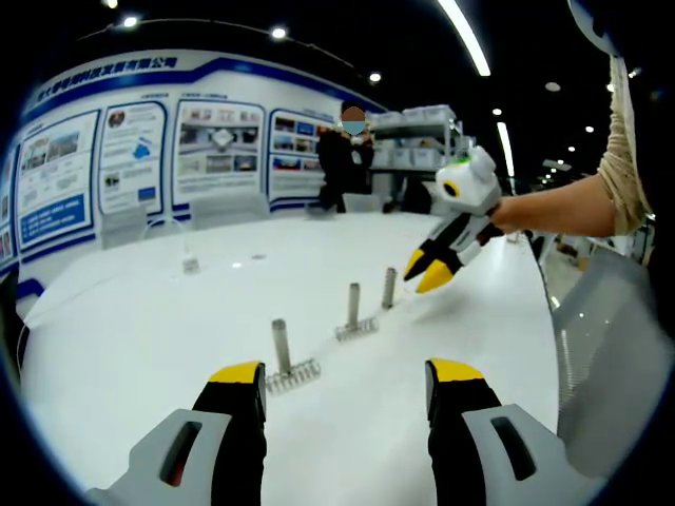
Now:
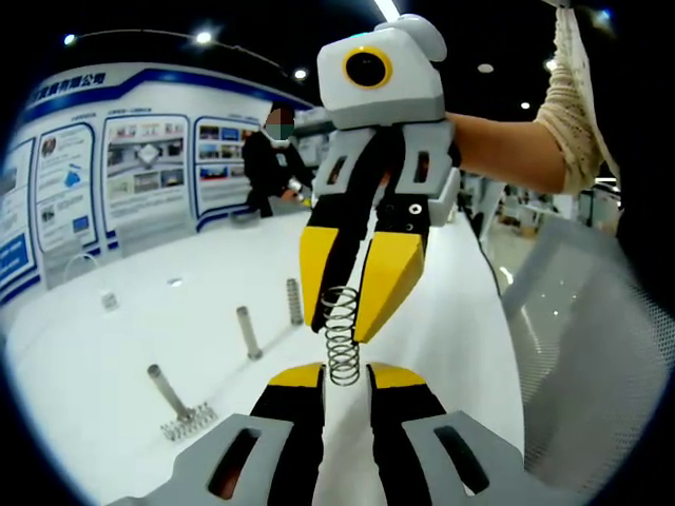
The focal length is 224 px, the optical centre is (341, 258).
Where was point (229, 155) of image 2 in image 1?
[303, 149]
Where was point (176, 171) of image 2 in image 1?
[250, 157]
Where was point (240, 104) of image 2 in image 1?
[315, 101]
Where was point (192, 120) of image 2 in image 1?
[268, 111]
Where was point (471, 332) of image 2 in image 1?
[525, 335]
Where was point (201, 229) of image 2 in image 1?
[273, 215]
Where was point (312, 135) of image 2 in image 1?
[385, 139]
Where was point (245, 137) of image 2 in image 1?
[319, 133]
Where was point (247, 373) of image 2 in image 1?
[345, 342]
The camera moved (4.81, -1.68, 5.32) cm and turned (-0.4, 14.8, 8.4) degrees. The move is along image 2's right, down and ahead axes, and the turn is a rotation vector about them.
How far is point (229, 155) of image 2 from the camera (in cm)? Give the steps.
Same point in image 1: (303, 149)
Lens distortion: too large to triangulate
Depth ≈ 211.0 cm
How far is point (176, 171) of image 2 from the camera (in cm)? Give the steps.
Same point in image 1: (250, 157)
Lens distortion: too large to triangulate
Depth ≈ 159.9 cm
